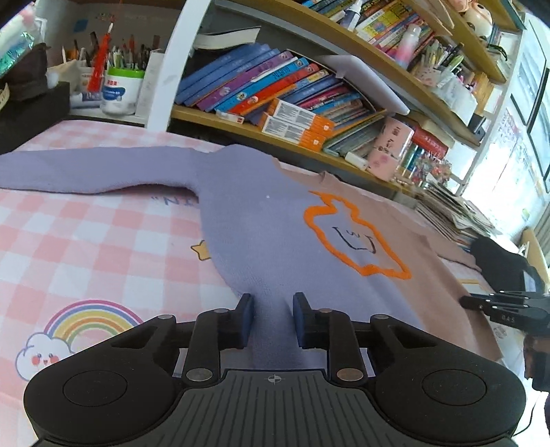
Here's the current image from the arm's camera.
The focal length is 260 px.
Given pixel (166, 236) and pixel (212, 307), the farther one from the lens is pixel (166, 236).
For pixel (434, 318) versus pixel (156, 318), the deeper object is pixel (434, 318).
Of pixel (444, 325) and pixel (190, 285), the one with the larger depth is pixel (444, 325).
Seen from the camera, pixel (153, 191) lies at a depth of 253 millimeters.
